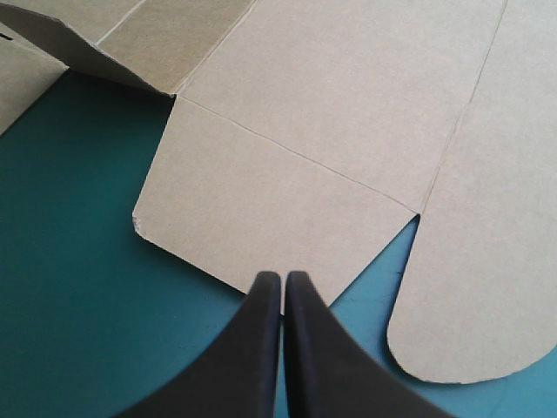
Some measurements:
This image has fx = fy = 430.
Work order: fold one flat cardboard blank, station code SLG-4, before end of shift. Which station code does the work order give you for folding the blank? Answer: The station code is SLG-4.
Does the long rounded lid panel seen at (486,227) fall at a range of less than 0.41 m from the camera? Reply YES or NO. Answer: YES
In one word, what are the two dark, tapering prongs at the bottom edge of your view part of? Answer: Gripper
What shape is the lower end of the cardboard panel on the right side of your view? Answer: Rounded, like a tongue
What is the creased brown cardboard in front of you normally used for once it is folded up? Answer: It is normally used as a box for holding or packing things.
